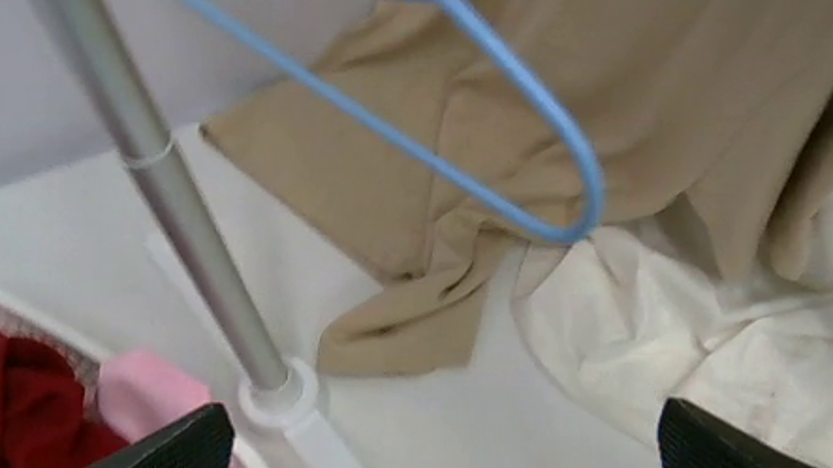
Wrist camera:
The straight-line distance between the gripper tips and the beige garment seen at (x=696, y=53) is 34.9 cm.
